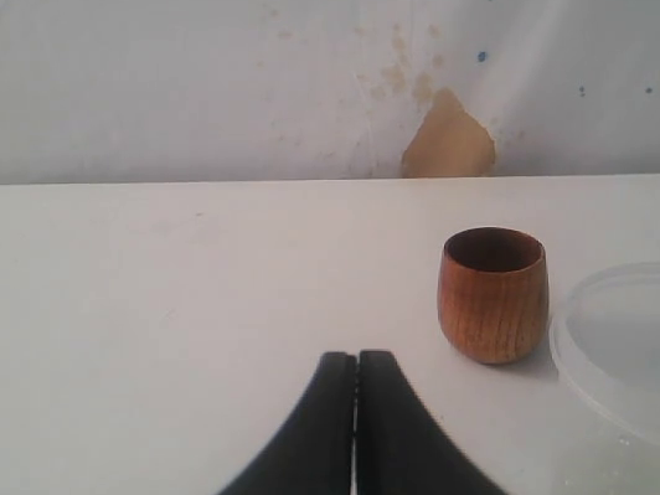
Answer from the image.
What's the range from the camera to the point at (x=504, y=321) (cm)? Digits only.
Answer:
38.9
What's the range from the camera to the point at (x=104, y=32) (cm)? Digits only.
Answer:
64.5
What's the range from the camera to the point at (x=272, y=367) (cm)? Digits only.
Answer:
43.2
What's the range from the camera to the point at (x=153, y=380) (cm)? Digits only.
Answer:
43.3
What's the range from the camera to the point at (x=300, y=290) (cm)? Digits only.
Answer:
51.1
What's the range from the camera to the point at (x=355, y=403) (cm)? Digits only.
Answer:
9.8
